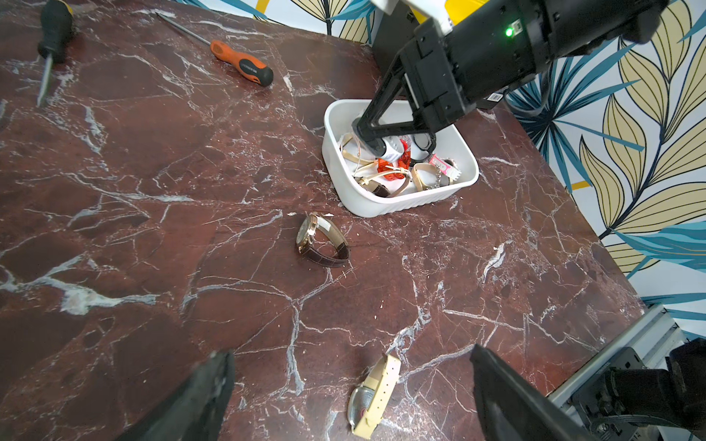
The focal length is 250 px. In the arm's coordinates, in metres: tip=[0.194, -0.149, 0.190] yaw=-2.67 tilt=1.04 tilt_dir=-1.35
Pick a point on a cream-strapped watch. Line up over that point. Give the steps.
Cream-strapped watch: at (376, 397)
Going straight down, the gripper lands at: (281, 366)
Error right in the image: about 0.083 m
Error up in the image: about -0.023 m
Image right, in the arm's axes = (cos(yaw), sin(yaw)) = (cos(-2.67), sin(-2.67)) = (-0.891, -0.454)
Image up, in the arm's axes = (-sin(yaw), cos(yaw)) = (0.454, -0.891)
Move = error right * image right + error up * image up = 0.083 * (-0.891, -0.454) + (-0.023) * (0.454, -0.891) = (-0.084, -0.017) m
New position = tip + move = (0.194, -0.149) + (-0.084, -0.017) = (0.110, -0.166) m
Length of the move = sqrt((-0.084)^2 + (-0.017)^2) = 0.086 m
Lined up before the move (within 0.02 m)? 0.086 >= 0.02, so no
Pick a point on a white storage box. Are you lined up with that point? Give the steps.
White storage box: at (382, 204)
Going straight down, the gripper lands at: (281, 366)
Error right in the image: about 0.095 m
Error up in the image: about 0.168 m
Image right, in the arm's axes = (cos(yaw), sin(yaw)) = (cos(-2.67), sin(-2.67)) = (-0.891, -0.454)
Image up, in the arm's axes = (-sin(yaw), cos(yaw)) = (0.454, -0.891)
Move = error right * image right + error up * image up = 0.095 * (-0.891, -0.454) + 0.168 * (0.454, -0.891) = (-0.008, -0.193) m
New position = tip + move = (0.194, -0.149) + (-0.008, -0.193) = (0.186, -0.342) m
Length of the move = sqrt((-0.008)^2 + (-0.193)^2) = 0.193 m
Lined up (within 0.02 m)? 0.193 >= 0.02, so no
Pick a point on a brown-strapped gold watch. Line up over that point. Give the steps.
Brown-strapped gold watch: at (322, 240)
Going straight down, the gripper lands at: (281, 366)
Error right in the image: about 0.034 m
Error up in the image: about 0.133 m
Image right, in the arm's axes = (cos(yaw), sin(yaw)) = (cos(-2.67), sin(-2.67)) = (-0.891, -0.454)
Image up, in the arm's axes = (-sin(yaw), cos(yaw)) = (0.454, -0.891)
Move = error right * image right + error up * image up = 0.034 * (-0.891, -0.454) + 0.133 * (0.454, -0.891) = (0.030, -0.134) m
New position = tip + move = (0.194, -0.149) + (0.030, -0.134) = (0.224, -0.283) m
Length of the move = sqrt(0.030^2 + (-0.134)^2) = 0.137 m
Lined up before the move (within 0.02 m)? 0.137 >= 0.02, so no
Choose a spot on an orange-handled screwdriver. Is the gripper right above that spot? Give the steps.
Orange-handled screwdriver: at (241, 66)
Going straight down, the gripper lands at: (281, 366)
Error right in the image: about -0.114 m
Error up in the image: about 0.375 m
Image right, in the arm's axes = (cos(yaw), sin(yaw)) = (cos(-2.67), sin(-2.67)) = (-0.891, -0.454)
Image up, in the arm's axes = (-sin(yaw), cos(yaw)) = (0.454, -0.891)
Move = error right * image right + error up * image up = -0.114 * (-0.891, -0.454) + 0.375 * (0.454, -0.891) = (0.272, -0.282) m
New position = tip + move = (0.194, -0.149) + (0.272, -0.282) = (0.466, -0.431) m
Length of the move = sqrt(0.272^2 + (-0.282)^2) = 0.392 m
Lined up (within 0.02 m)? 0.392 >= 0.02, so no
